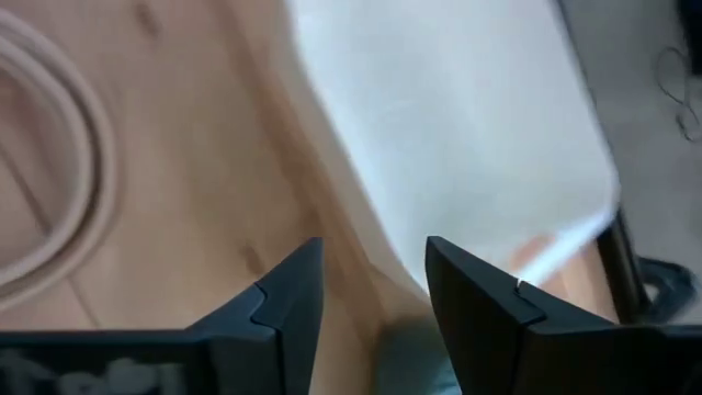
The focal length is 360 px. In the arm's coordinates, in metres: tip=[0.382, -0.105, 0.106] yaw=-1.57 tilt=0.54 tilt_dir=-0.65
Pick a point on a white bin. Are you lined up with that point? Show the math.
White bin: pixel (461, 132)
Going straight down, the gripper lands at: (302, 236)
Error right in the image ~ 0.119 m
Error up in the image ~ 0.075 m
Image right, in the arm's axes = (cos(yaw), sin(yaw)) = (cos(-1.57), sin(-1.57)) = (0.001, -1.000)
Image up, in the arm's axes = (-sin(yaw), cos(yaw)) = (1.000, 0.001)
Move = error right * image right + error up * image up = 0.119 * (0.001, -1.000) + 0.075 * (1.000, 0.001) = (0.075, -0.119) m
New position = tip + move = (0.382, -0.105) + (0.075, -0.119) = (0.457, -0.224) m
Length of the move = sqrt(0.075**2 + (-0.119)**2) = 0.141 m
Lined up (within 0.02 m)? 0.141 >= 0.02, so no
